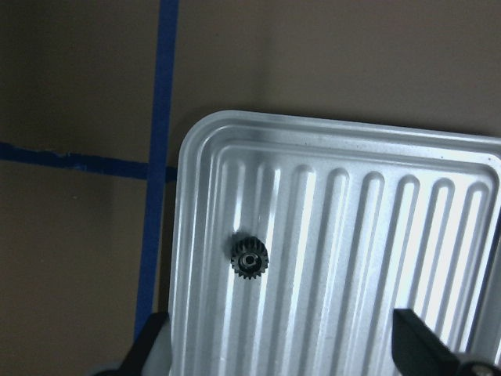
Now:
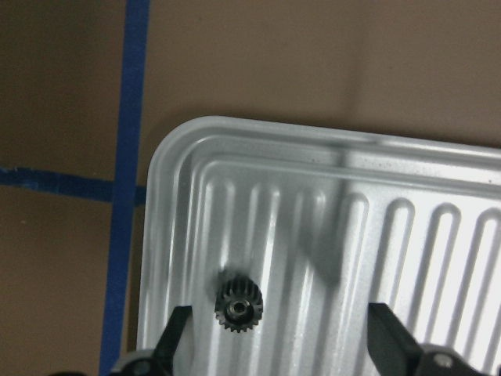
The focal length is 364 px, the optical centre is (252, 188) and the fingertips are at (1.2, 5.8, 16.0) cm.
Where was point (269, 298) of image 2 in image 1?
[272, 254]
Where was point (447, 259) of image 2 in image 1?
[410, 219]
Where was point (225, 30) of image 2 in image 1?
[236, 44]
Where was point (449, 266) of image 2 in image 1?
[412, 224]
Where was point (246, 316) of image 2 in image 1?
[256, 266]
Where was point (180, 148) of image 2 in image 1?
[202, 135]
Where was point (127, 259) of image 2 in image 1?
[159, 225]
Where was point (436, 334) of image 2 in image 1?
[403, 279]
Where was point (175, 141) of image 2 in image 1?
[199, 130]
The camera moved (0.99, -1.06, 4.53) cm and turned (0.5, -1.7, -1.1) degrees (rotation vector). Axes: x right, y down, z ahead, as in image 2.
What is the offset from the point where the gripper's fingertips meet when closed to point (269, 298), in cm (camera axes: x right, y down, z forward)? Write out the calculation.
In image 1: (272, 254)
Lens distortion: small
Corrected for the turn = (272, 254) rotated by (-0.5, 1.7, 1.1) degrees = (282, 258)
Shift in y = 258 - 298 = -40 px
Pixels from centre = 258 - 188 = 70 px
Depth = (focal length * move down - pixels from centre * move ahead) / shift = (364 * (-1.06) - 70 * 4.53) / (-40) = (-385.84 - 317.1) / (-40) = -702.94 / (-40) = 17.6 cm
Right of the camera = (x - centre x) * depth / focal length = (269 - 252) * 17.6 / 364 = 0.8 cm
Down from the camera = (y - centre y) * depth / focal length = (298 - 188) * 17.6 / 364 = 5.3 cm
From the fingertips = (right, down, depth) - fingertips = (0.8, 5.3, 17.6) - (1.2, 5.8, 16.0) = (-0.4, -0.5, 1.6) cm
Would closing now pinch that exact spot? no
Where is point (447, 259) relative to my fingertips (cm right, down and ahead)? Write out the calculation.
In image 1: (410, 219)
Lens distortion: small
Corrected for the turn = (410, 219) rotated by (-0.5, 1.7, 1.1) degrees = (422, 226)
Shift in y = 226 - 259 = -33 px
Pixels from centre = 226 - 188 = 38 px
Depth = (focal length * move down - pixels from centre * move ahead) / shift = (364 * (-1.06) - 38 * 4.53) / (-33) = (-385.84 - 172.14) / (-33) = -557.98 / (-33) = 16.9 cm
Right of the camera = (x - centre x) * depth / focal length = (447 - 252) * 16.9 / 364 = 9.1 cm
Down from the camera = (y - centre y) * depth / focal length = (259 - 188) * 16.9 / 364 = 3.3 cm
From the fingertips = (right, down, depth) - fingertips = (9.1, 3.3, 16.9) - (1.2, 5.8, 16.0) = (7.9, -2.5, 0.9) cm
Would closing now pinch that exact spot? no
